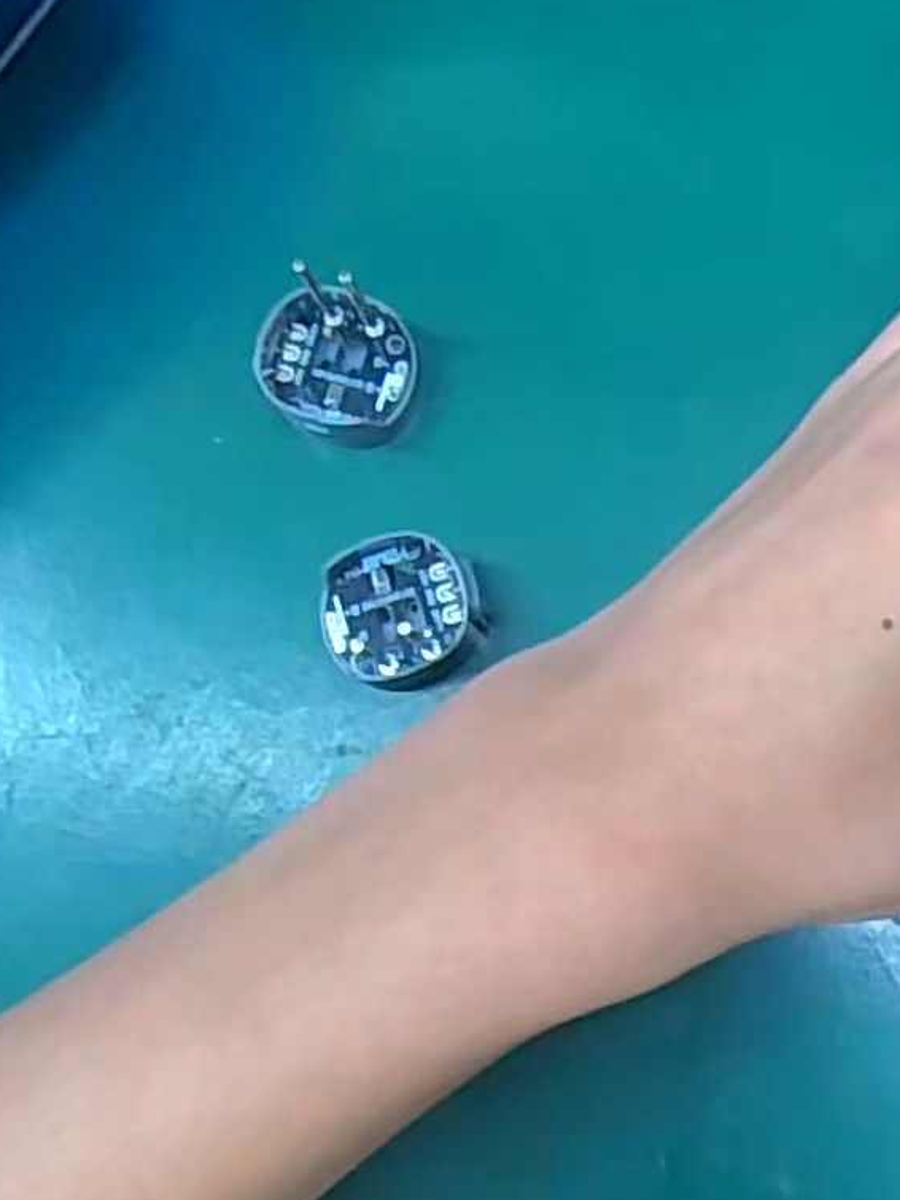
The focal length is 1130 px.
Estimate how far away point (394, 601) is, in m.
0.19
